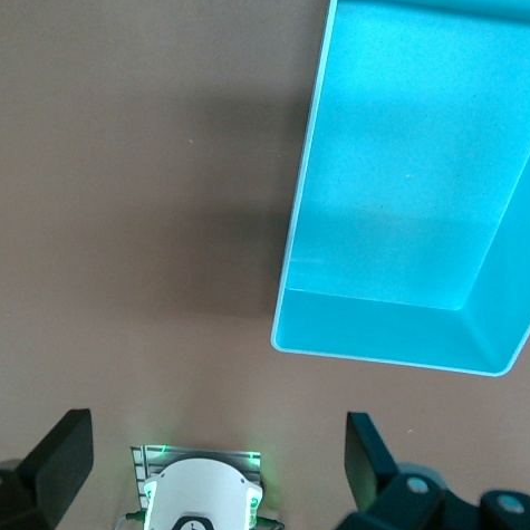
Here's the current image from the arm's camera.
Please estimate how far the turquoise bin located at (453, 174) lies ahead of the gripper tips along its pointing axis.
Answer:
Around 282 millimeters to go.
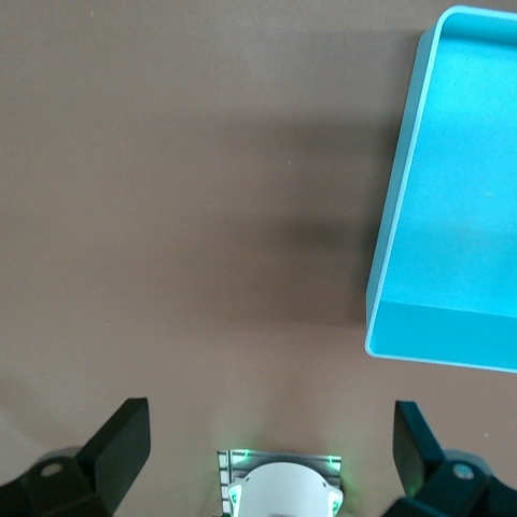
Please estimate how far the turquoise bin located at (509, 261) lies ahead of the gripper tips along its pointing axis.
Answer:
Around 328 millimeters to go.
